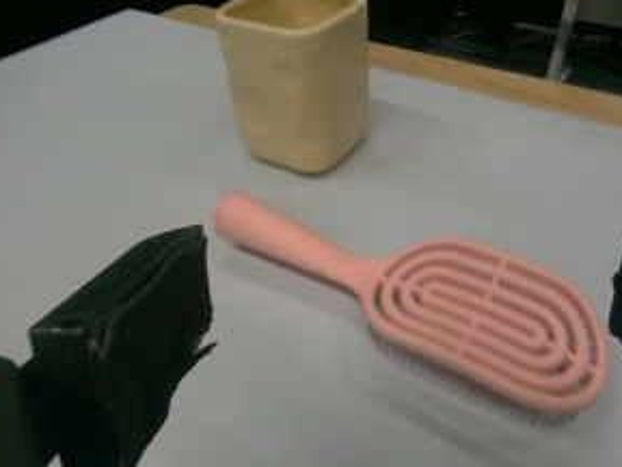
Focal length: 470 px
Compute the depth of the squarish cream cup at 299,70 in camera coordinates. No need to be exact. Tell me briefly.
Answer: Around 0.29m.
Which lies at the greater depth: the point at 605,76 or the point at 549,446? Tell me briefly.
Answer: The point at 605,76, it's more distant.
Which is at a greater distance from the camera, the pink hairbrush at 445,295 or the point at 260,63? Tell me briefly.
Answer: That would be the point at 260,63.
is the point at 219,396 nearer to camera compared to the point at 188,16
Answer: Yep.
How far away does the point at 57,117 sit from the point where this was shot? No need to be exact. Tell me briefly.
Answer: The camera is 0.45m from the point at 57,117.
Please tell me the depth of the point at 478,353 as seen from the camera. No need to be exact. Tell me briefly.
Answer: Looks like 0.20m.
